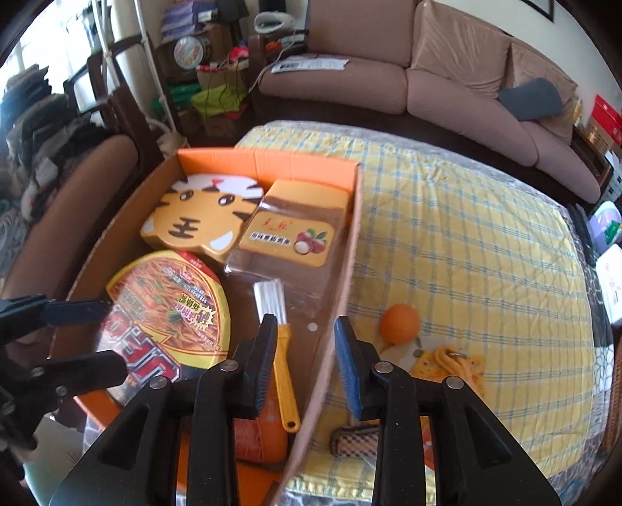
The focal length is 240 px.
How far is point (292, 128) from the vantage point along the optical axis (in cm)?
42.6

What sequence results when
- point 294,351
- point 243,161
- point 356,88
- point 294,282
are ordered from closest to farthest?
point 294,282, point 294,351, point 243,161, point 356,88

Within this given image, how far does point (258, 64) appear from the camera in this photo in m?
0.743

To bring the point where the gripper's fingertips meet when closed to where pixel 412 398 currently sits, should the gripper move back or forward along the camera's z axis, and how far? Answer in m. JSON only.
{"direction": "back", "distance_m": 0.072}

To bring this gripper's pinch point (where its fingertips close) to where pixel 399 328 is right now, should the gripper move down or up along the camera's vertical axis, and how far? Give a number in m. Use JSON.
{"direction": "down", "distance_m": 0.024}

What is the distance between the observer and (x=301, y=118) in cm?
89.5

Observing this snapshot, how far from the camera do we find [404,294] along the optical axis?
0.236 meters

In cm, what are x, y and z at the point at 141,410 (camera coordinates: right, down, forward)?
(-4.8, 4.5, 4.8)

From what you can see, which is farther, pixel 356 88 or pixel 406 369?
pixel 356 88

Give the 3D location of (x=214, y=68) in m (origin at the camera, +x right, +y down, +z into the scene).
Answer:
(-0.445, -0.929, 0.831)

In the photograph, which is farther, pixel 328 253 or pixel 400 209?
pixel 400 209

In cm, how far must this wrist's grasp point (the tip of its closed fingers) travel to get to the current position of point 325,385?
3.7

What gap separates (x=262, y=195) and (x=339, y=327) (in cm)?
18.3

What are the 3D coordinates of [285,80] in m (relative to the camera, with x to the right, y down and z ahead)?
(-0.075, -0.679, 0.730)

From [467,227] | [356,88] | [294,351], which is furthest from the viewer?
[356,88]

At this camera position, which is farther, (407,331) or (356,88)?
(356,88)

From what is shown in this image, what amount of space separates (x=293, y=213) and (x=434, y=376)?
0.203 m

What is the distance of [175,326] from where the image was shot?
0.175 metres

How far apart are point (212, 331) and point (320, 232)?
0.401 feet

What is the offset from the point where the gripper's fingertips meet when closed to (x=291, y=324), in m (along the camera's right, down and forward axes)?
(-0.014, 0.026, 0.094)

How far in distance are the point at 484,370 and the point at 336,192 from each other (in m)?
0.253

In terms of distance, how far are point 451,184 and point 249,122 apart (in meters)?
1.077

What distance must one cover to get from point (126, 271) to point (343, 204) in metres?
0.236

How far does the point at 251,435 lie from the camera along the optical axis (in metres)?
0.151

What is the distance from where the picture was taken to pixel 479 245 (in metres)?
0.267

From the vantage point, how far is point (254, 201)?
9.38 inches

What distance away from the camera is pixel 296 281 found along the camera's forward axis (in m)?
0.187
